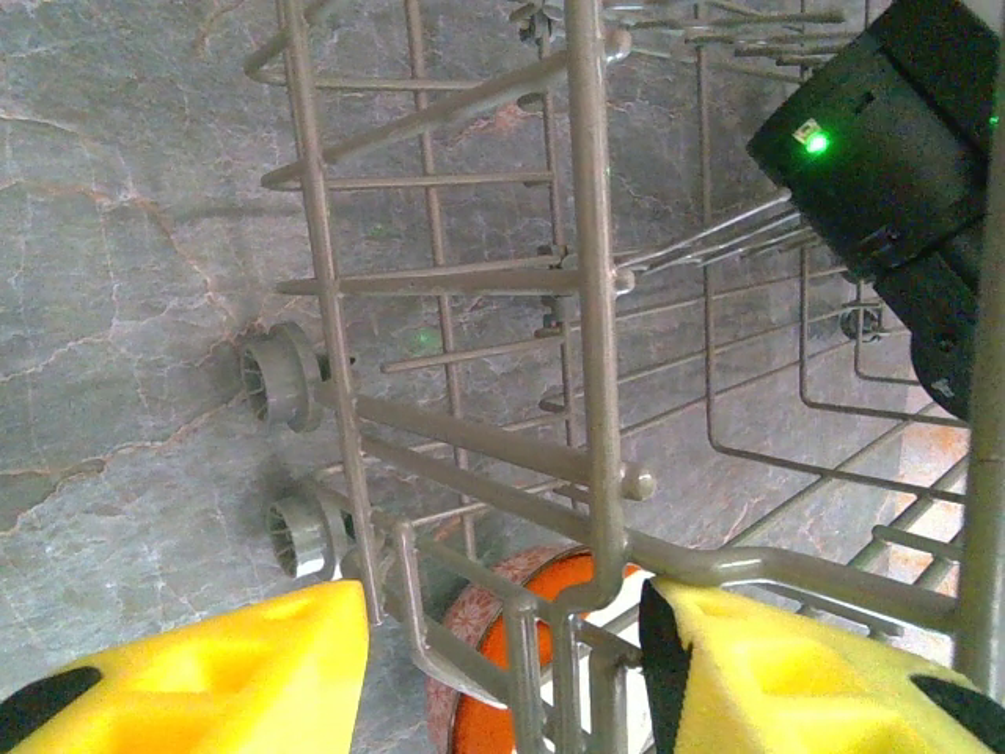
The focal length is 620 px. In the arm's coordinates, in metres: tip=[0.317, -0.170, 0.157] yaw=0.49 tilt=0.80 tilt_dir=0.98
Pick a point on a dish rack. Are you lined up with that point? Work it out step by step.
Dish rack: pixel (302, 385)
Going straight down, the gripper lands at: (208, 454)
Error right in the picture ≈ 0.015 m
Error up in the picture ≈ 0.025 m
Picture right, in the arm's axes = (cos(yaw), sin(yaw)) = (cos(0.49), sin(0.49)) = (0.882, 0.471)
Picture up, in the arm's axes = (-sin(yaw), cos(yaw)) = (-0.471, 0.882)
Move = error right × picture right + error up × picture up = 0.015 × (0.882, 0.471) + 0.025 × (-0.471, 0.882) = (0.001, 0.029) m
New position = tip + move = (0.317, -0.170) + (0.001, 0.029) = (0.318, -0.141) m
Distance to move = √(0.001² + 0.029²) = 0.029 m
Lined up (within 0.02 m)? 0.029 ≥ 0.02, so no
